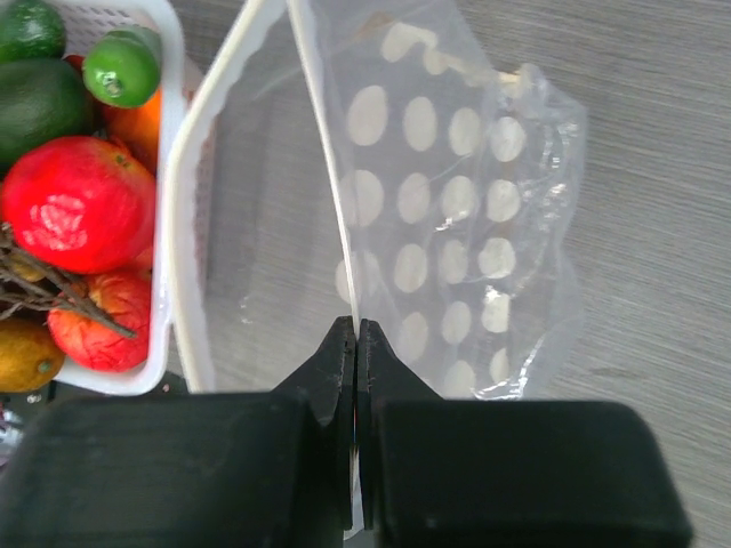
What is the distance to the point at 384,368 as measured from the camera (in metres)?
0.096

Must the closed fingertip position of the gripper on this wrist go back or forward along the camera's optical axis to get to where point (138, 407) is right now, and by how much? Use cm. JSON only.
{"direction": "back", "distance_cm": 11.5}

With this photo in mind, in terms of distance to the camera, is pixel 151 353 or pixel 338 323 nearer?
pixel 338 323

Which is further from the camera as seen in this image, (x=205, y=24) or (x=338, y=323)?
(x=205, y=24)

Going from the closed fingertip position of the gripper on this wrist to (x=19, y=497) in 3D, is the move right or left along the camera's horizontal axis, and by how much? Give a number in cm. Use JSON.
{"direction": "left", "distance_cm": 2.1}

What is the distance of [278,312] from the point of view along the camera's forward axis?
1.264ft

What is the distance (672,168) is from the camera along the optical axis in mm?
293

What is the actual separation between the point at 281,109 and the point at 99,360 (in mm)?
223

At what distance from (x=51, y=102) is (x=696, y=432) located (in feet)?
1.555

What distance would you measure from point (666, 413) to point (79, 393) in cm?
53.1

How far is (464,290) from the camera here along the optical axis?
13.33 inches

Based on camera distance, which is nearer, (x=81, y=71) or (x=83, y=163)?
(x=83, y=163)

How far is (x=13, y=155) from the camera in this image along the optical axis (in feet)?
0.865

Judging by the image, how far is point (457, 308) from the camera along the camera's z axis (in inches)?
13.32

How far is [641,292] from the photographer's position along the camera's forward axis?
1.020 ft

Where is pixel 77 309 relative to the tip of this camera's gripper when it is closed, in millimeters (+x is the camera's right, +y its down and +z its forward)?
(-168, 4, 112)

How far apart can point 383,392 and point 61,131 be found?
11.04 inches

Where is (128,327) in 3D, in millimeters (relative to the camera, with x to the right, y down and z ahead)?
(-150, 34, 279)

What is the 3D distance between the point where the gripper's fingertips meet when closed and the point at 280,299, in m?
0.244

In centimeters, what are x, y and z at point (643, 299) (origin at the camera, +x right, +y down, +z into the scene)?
(19.4, 1.8, 31.1)

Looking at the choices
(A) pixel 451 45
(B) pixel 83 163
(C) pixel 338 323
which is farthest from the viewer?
(A) pixel 451 45

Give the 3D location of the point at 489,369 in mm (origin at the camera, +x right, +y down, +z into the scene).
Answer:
(94, 74, 344)

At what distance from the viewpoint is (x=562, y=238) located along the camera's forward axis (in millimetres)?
319

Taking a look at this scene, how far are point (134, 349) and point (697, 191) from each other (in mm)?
382

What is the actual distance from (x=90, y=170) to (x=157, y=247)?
57mm

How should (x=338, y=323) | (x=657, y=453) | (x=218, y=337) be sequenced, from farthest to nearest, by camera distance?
1. (x=218, y=337)
2. (x=338, y=323)
3. (x=657, y=453)

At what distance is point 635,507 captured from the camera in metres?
0.030
